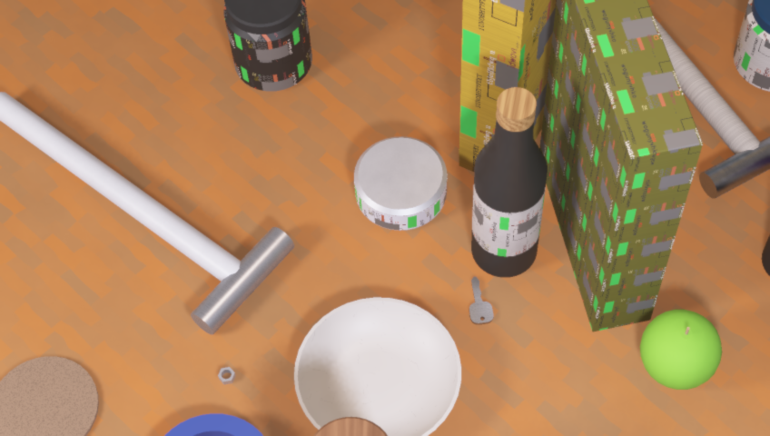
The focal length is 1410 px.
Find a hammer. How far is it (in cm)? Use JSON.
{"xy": [159, 219], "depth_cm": 128.1}
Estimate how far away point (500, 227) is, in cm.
119.2
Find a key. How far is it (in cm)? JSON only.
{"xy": [479, 306], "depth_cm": 125.1}
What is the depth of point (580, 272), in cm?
123.8
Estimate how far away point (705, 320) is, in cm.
118.2
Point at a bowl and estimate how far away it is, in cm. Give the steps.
Location: (379, 367)
Edges: (295, 366), (460, 366)
Apparent span = 460 − 295 = 165 px
Real span ≈ 14.1 cm
Distance from the camera = focal length × real span / apparent span = 1410 × 14.1 / 165 = 120.5 cm
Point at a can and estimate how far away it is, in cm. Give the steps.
Location: (400, 183)
Edges: (400, 136), (400, 230)
Apparent span = 230 − 136 = 94 px
Real span ≈ 8.8 cm
Distance from the camera = focal length × real span / apparent span = 1410 × 8.8 / 94 = 132.0 cm
